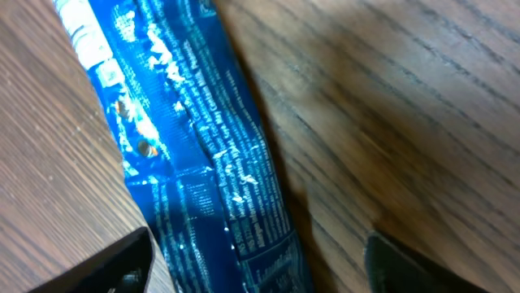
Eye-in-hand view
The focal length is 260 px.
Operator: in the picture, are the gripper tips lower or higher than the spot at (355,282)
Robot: In the picture, the gripper tips appear higher than the spot at (355,282).
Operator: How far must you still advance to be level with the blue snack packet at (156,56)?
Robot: Around 1.1 centimetres to go.
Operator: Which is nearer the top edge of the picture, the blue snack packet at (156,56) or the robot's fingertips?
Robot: The blue snack packet at (156,56) is nearer the top of the picture than the robot's fingertips.
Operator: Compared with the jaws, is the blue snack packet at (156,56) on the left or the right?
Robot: That's left.
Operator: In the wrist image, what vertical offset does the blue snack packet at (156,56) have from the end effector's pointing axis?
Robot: 6.3 centimetres up relative to the gripper axis.
